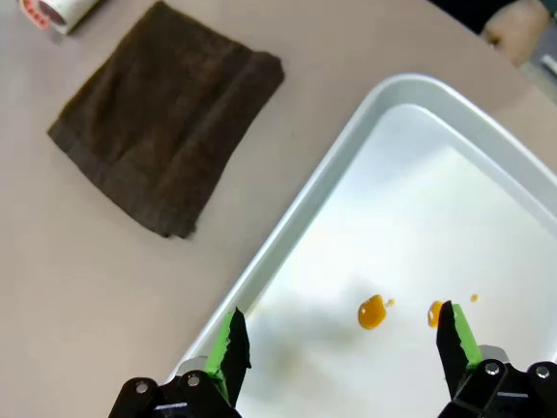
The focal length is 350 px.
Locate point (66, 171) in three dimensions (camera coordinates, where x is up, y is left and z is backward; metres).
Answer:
(0.032, 0.176, -0.257)

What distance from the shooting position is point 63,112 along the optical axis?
24.9cm

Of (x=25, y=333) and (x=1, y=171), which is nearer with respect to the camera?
(x=25, y=333)

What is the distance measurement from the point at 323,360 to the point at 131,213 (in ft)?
0.566

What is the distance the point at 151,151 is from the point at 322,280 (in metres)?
0.155

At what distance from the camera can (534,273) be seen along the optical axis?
241mm

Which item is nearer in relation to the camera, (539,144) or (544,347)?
(544,347)

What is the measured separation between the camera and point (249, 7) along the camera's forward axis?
28.3cm

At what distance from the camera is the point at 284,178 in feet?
0.837

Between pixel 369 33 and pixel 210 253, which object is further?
pixel 369 33

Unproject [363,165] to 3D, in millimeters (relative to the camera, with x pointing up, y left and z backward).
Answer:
(32, -63, -257)

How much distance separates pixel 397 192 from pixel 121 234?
210 millimetres

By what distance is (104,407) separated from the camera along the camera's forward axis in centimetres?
22.4

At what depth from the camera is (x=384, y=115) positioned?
0.263 meters

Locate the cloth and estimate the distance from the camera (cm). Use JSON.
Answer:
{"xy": [165, 116], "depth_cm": 25.4}

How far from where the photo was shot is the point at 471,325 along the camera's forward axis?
0.771ft

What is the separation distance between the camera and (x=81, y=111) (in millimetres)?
250

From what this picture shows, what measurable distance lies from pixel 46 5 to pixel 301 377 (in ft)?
1.242
